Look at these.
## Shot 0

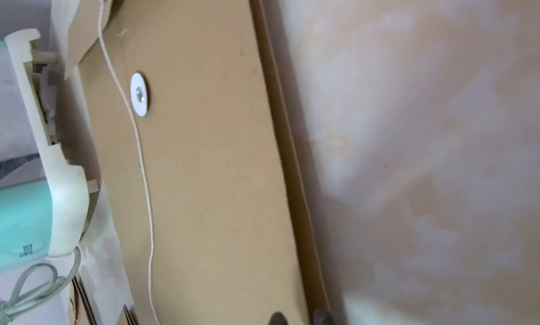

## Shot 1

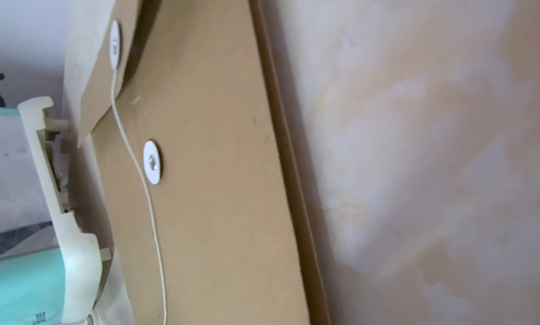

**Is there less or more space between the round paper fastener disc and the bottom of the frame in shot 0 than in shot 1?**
more

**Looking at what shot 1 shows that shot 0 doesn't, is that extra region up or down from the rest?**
up

